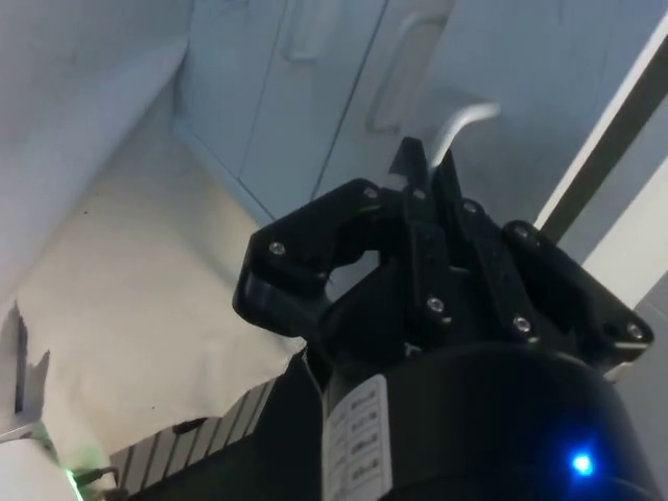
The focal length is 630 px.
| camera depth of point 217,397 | 93.4 cm. |
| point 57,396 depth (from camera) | 66.0 cm. |
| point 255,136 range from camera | 46.0 cm. |
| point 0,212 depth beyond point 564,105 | 24.0 cm. |
